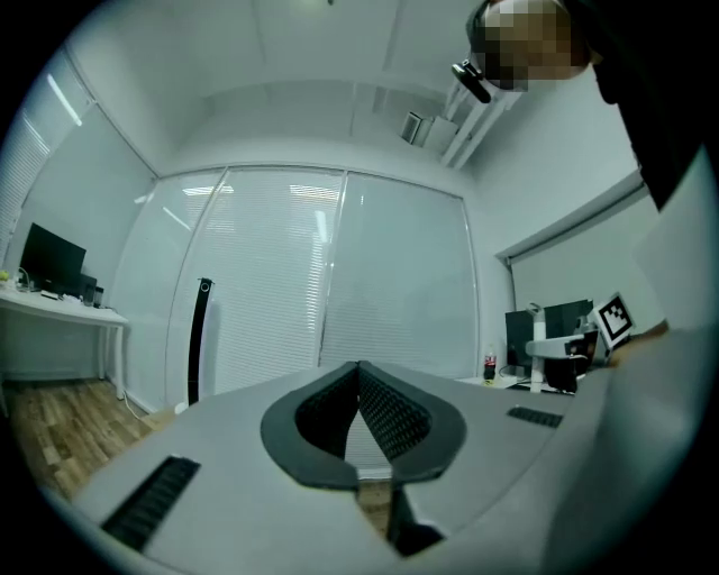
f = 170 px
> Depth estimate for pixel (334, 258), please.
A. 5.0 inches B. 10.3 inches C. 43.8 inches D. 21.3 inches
C. 43.8 inches
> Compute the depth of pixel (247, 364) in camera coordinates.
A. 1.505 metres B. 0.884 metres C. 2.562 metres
B. 0.884 metres
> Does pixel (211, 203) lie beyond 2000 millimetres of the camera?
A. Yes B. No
B. No
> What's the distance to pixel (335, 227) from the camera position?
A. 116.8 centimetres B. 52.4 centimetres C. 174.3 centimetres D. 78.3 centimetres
A. 116.8 centimetres
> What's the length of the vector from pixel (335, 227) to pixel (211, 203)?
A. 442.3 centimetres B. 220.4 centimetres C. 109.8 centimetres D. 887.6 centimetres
C. 109.8 centimetres
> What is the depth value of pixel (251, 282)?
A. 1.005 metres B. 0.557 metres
A. 1.005 metres
